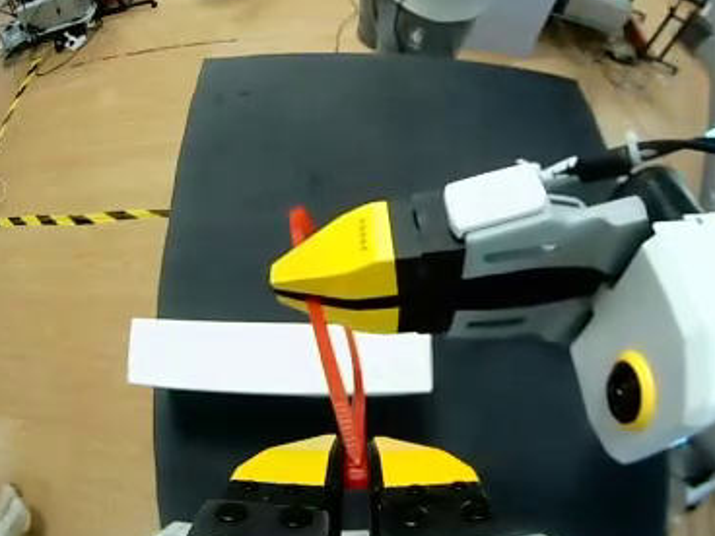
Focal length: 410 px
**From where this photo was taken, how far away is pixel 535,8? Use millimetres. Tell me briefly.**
I'd estimate 1424 millimetres.

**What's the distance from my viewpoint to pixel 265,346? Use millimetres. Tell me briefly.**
The depth is 347 millimetres.

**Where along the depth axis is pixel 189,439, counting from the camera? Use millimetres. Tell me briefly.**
Estimated at 411 millimetres.

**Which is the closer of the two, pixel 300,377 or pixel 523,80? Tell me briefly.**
The nearer one is pixel 300,377.

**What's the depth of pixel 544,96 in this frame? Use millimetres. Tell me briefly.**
Somewhere near 627 millimetres.

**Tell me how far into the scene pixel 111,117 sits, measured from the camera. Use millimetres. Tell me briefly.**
Somewhere near 1466 millimetres.

